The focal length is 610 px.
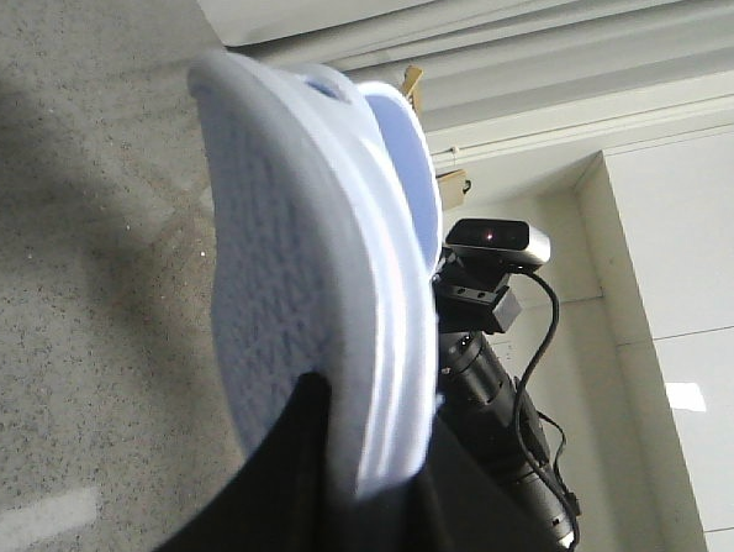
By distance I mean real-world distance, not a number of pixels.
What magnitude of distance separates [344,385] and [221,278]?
0.269 feet

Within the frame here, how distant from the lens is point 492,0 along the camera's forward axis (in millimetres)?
977

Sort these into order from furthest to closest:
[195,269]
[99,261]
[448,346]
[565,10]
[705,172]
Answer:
1. [705,172]
2. [565,10]
3. [195,269]
4. [99,261]
5. [448,346]

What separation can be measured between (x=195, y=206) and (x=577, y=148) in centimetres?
126.7

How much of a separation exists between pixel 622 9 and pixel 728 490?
109.3 cm

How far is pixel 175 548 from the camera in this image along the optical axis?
0.212ft

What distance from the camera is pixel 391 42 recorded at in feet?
3.371

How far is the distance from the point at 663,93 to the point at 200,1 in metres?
1.122

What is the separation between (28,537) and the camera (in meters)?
0.331

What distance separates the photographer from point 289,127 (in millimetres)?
104

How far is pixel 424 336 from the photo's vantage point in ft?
0.314

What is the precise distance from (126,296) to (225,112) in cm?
38.7

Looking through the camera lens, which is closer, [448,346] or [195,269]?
[448,346]

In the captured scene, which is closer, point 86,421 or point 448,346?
point 448,346

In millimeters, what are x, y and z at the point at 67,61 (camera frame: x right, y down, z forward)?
(-216, -155, 434)

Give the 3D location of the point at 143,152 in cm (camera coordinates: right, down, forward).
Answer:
(-19.9, -11.0, 53.7)

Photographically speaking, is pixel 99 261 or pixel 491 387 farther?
pixel 99 261

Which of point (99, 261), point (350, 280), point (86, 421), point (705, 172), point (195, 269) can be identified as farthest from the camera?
point (705, 172)

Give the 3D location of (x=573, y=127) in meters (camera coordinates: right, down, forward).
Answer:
(0.518, -0.373, 1.532)

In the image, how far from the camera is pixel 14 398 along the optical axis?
1.092 ft

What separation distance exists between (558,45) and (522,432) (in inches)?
38.26

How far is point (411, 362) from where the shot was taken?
0.302 ft

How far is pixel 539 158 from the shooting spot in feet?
5.485
